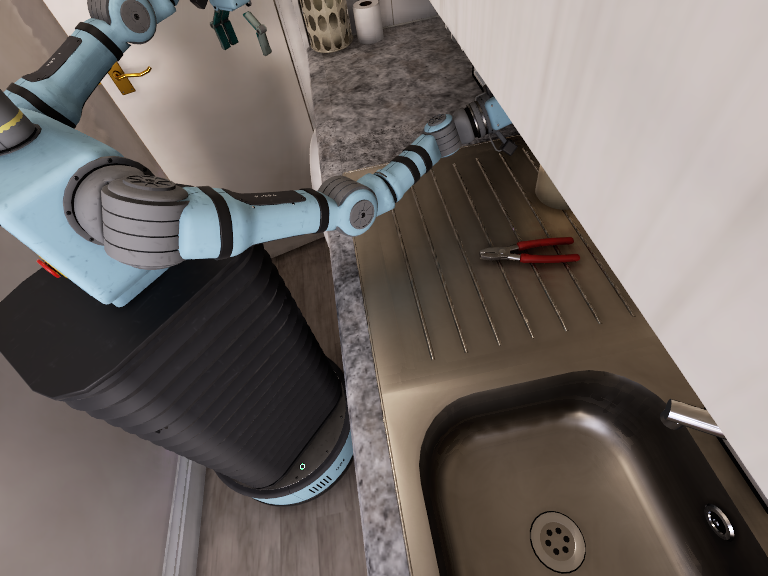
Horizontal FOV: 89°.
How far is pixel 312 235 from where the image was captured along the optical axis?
6.766ft

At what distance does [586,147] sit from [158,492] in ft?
4.902

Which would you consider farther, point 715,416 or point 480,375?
point 480,375

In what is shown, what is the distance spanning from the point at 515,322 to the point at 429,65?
921mm

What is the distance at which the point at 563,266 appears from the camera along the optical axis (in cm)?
70.5

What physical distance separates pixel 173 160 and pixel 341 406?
1120mm

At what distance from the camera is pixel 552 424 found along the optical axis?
68.3 centimetres

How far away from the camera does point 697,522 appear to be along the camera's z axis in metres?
0.532

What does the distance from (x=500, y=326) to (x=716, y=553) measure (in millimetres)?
393

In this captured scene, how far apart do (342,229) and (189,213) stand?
0.237m

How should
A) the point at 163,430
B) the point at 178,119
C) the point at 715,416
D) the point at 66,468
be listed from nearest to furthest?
the point at 715,416, the point at 163,430, the point at 66,468, the point at 178,119

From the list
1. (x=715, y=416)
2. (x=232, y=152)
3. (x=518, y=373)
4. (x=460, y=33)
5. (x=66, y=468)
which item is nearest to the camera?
(x=715, y=416)

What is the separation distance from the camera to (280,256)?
2.071 meters

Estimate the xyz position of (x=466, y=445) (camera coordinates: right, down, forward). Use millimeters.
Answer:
(143, 273, 680)

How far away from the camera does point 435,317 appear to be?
0.677m

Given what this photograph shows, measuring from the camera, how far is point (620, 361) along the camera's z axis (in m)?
0.588

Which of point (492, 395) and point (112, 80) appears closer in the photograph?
point (492, 395)

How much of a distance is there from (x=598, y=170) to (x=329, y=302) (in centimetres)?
176.5

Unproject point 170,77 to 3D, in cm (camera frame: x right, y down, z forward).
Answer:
(-71.0, -70.0, 130.7)

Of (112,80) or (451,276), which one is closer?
(451,276)

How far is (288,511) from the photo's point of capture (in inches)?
53.38

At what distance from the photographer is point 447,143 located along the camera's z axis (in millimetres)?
716

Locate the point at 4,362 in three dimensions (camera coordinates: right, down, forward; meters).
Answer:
(-0.795, 0.156, 0.823)
